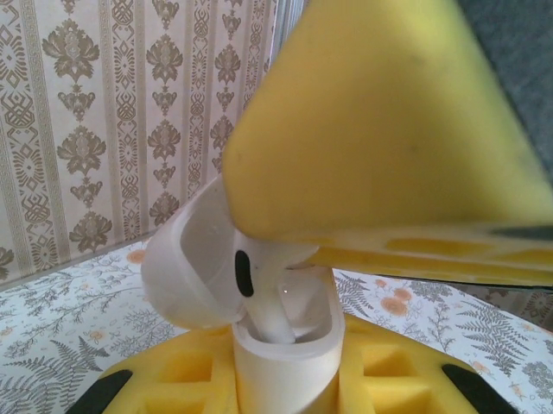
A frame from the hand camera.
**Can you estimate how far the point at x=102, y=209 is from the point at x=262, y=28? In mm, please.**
469

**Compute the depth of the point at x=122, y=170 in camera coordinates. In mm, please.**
553

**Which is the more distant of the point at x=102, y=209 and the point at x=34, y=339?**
point at x=102, y=209

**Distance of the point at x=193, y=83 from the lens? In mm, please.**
601

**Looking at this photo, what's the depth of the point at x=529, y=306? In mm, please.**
584

